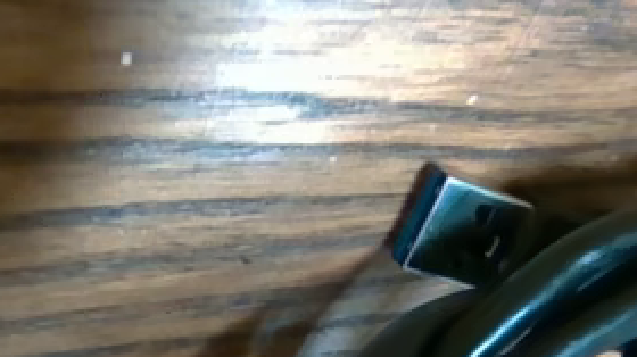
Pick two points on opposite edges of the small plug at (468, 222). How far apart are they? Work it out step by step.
True span ≈ 1.2 cm
Edges: (446, 278), (483, 188)
Span in the image = √((483 - 446)² + (278 - 188)²) = 97 px
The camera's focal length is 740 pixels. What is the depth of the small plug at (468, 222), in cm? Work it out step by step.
Distance = focal length · true span / span in the image = 740 · 1.2 / 97 = 9.2 cm
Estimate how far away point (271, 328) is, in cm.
8.7
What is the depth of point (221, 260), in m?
0.081
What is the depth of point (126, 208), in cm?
7.4
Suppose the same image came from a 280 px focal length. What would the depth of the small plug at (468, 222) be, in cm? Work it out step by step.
Distance = focal length · true span / span in the image = 280 · 1.2 / 97 = 3.5 cm
